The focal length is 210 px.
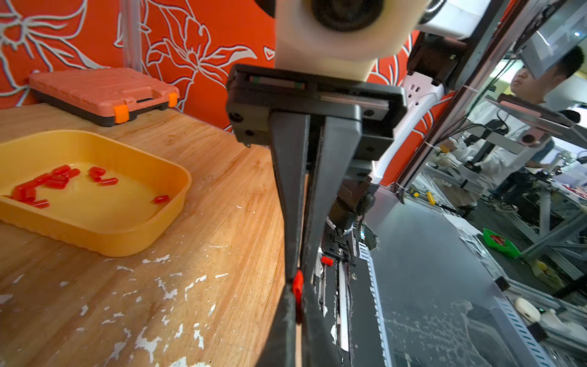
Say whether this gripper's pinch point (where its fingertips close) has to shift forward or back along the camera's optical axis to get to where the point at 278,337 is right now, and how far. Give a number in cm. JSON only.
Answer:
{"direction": "back", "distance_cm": 3.0}

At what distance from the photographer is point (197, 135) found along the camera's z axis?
2.008 ft

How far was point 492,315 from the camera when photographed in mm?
449

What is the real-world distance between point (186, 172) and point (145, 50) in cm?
59.9

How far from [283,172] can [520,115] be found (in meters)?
0.74

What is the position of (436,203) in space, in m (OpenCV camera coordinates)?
(0.570, 0.098, 0.841)

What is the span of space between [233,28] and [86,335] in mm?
714

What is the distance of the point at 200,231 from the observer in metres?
0.36

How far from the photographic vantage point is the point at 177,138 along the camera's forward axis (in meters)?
0.56

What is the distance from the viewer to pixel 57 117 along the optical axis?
1.532ft

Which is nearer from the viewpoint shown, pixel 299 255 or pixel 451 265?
pixel 299 255

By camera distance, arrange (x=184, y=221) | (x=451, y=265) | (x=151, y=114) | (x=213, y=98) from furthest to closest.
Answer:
(x=213, y=98), (x=151, y=114), (x=451, y=265), (x=184, y=221)

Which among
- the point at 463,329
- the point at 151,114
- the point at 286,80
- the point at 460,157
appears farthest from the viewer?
the point at 460,157

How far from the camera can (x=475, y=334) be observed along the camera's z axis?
39.4 cm

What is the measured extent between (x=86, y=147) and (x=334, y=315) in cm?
51.6

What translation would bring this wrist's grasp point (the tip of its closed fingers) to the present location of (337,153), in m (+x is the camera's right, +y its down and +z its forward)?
(0.023, -0.063, 0.019)

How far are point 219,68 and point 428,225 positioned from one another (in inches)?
33.14

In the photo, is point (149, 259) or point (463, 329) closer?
point (149, 259)

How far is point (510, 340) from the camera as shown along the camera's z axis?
0.41 metres

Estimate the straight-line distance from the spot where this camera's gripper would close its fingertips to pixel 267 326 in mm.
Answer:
240

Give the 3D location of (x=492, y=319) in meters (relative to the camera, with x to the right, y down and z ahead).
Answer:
(0.419, 0.286, 0.441)

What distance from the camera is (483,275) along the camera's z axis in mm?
558

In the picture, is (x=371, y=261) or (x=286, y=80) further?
(x=371, y=261)

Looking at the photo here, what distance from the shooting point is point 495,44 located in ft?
1.74

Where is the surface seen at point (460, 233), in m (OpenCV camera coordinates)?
(0.558, 0.179, 0.703)

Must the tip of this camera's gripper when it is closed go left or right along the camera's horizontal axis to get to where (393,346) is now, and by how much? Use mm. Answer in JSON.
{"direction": "right", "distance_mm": 150}

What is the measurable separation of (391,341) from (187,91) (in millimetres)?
868
